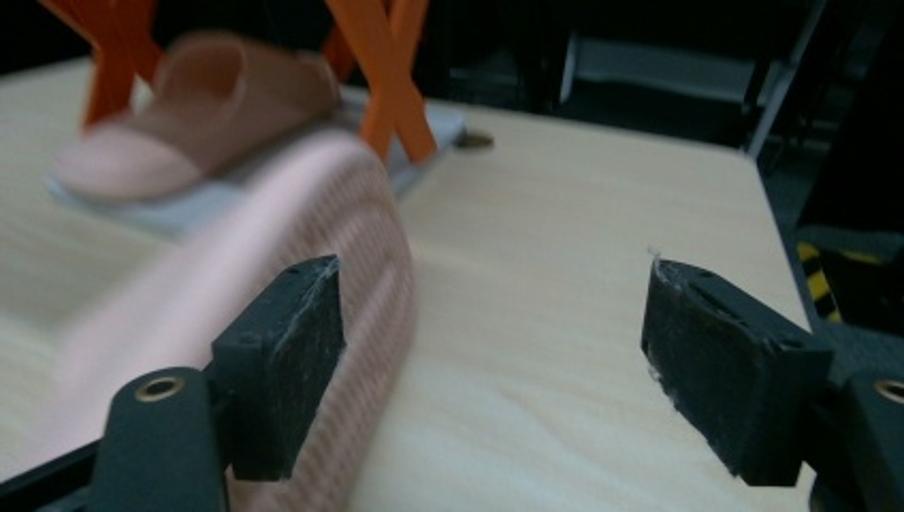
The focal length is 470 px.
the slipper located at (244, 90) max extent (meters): 0.213
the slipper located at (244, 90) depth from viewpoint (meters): 0.350
